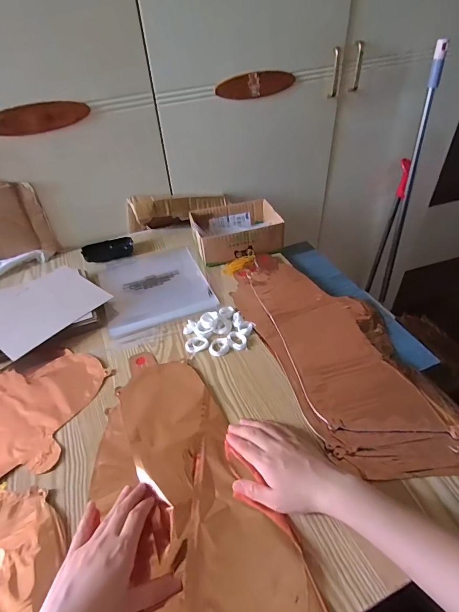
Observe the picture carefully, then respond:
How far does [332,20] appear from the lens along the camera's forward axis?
0.745 metres

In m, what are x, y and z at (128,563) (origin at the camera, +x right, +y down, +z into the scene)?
(-0.097, 0.248, 0.334)

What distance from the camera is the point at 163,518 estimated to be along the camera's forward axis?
1.285 feet

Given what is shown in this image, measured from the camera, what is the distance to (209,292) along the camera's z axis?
0.682 m

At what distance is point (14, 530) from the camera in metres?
0.386

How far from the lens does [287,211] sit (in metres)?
1.024

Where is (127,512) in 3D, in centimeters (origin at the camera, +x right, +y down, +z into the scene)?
(-11.1, 22.4, 37.6)

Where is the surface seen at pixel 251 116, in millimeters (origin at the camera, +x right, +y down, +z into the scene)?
(52, -455, 830)

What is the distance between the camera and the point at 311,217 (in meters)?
1.085

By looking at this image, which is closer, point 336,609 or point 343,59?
point 336,609

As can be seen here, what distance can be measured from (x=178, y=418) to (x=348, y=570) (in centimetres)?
25.9

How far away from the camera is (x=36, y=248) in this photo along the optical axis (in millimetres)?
813

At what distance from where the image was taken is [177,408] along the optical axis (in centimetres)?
49.5

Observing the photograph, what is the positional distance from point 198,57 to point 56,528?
2.779 feet

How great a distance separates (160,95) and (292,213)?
1.578 ft

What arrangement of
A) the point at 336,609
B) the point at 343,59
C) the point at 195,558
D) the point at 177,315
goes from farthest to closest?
the point at 343,59
the point at 177,315
the point at 195,558
the point at 336,609

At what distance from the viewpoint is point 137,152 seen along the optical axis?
2.593ft

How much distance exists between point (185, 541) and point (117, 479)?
11.4 cm

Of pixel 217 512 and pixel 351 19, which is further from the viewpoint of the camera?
pixel 351 19

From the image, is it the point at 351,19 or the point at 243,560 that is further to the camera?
the point at 351,19

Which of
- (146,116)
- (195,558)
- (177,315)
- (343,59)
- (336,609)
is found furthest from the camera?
(343,59)

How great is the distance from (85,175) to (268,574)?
31.27 inches

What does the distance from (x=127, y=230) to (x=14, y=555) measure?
0.674 metres
